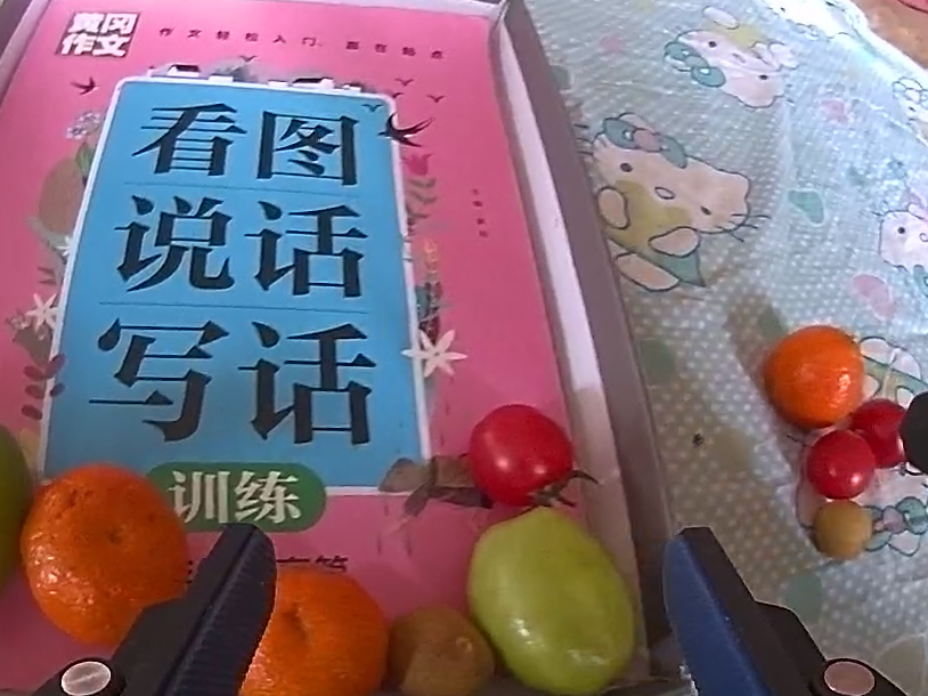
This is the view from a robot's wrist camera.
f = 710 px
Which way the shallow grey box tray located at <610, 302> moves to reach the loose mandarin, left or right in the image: right.
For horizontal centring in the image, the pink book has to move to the right.
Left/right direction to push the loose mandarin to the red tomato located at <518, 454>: left.
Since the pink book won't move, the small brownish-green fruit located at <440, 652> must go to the left in the image to meet it.
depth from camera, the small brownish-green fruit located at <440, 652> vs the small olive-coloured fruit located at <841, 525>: closer
